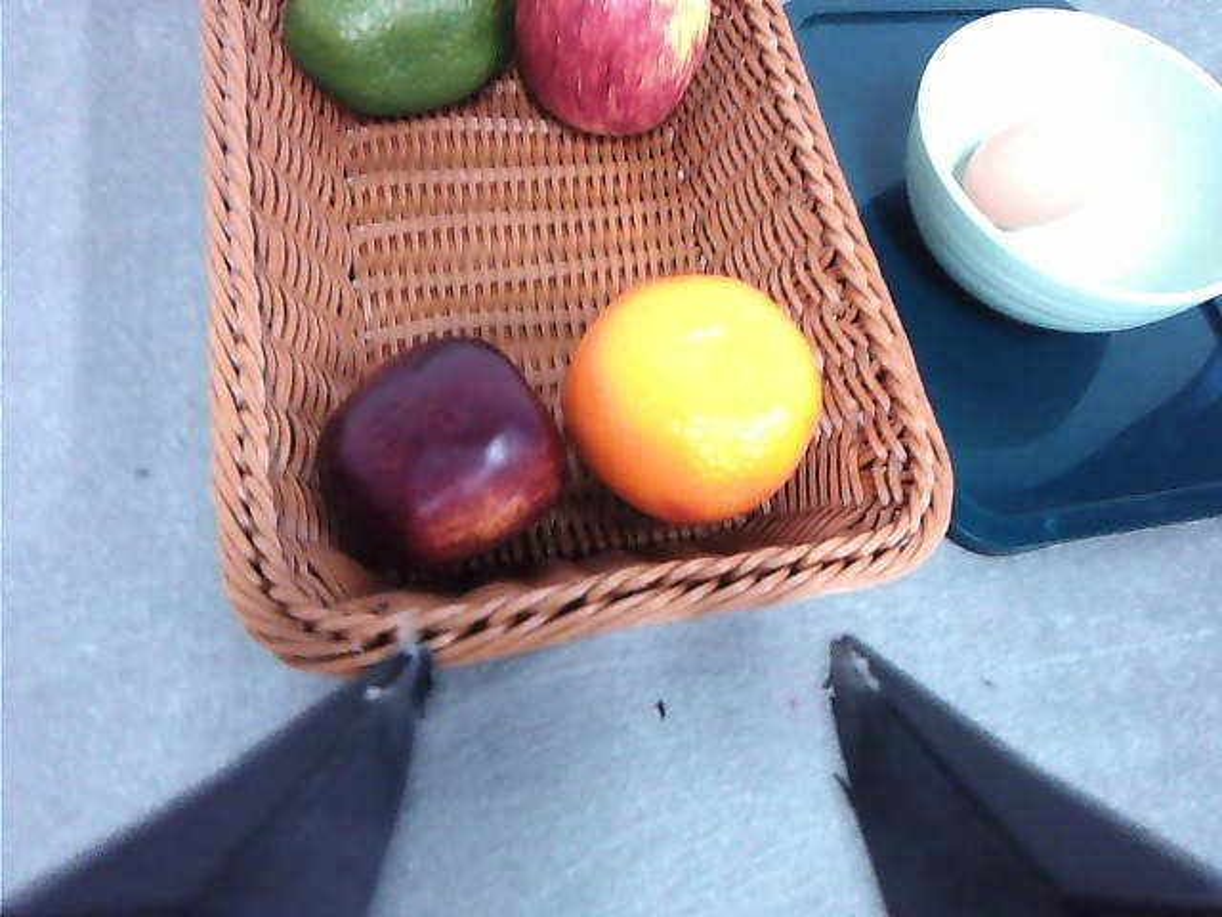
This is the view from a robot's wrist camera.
(1) Check this for me: is the orange @ x=694, y=400 narrower than 5 centimeters?
Solution: No
(2) Direction check: does moving the basket @ x=493, y=224 to the egg @ x=1037, y=170 mean going left or right in the image?
Solution: right
(3) Moving the orange @ x=694, y=400 horizontally to reach the dark red apple @ x=443, y=453: right or left?
Solution: left
(4) Is the dark red apple @ x=443, y=453 narrow enough to fit in a gripper that opens to 11 centimeters?
Solution: Yes
